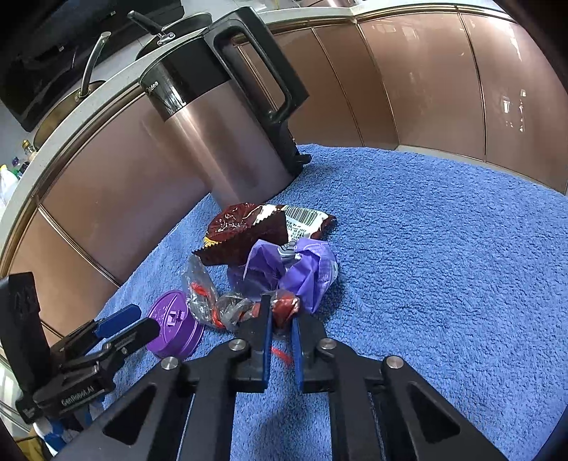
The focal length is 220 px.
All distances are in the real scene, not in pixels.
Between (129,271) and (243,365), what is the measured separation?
18.11 inches

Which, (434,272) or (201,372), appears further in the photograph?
(434,272)

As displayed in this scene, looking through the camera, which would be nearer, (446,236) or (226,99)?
(446,236)

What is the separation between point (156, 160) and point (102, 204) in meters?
0.14

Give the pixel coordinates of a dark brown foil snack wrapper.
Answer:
(248, 230)

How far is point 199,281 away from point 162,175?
336 millimetres

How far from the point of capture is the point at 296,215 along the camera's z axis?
0.19 metres

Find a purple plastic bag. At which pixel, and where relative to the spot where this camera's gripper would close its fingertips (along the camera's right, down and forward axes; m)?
(305, 269), offset (0.013, -0.023, -0.009)

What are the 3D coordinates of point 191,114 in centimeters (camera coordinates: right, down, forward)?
(-10.3, -15.2, 20.4)

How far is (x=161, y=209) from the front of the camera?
1.343 feet

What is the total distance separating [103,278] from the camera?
0.36 metres

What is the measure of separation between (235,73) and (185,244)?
0.24 metres

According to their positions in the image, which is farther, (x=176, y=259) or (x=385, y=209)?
(x=176, y=259)

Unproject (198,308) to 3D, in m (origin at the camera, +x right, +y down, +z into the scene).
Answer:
(-0.066, 0.050, 0.161)

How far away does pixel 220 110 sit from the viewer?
0.21 meters

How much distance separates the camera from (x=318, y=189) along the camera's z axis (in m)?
0.24

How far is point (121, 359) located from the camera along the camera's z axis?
0.374 ft

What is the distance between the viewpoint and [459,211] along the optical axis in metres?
0.13

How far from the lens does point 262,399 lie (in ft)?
0.38
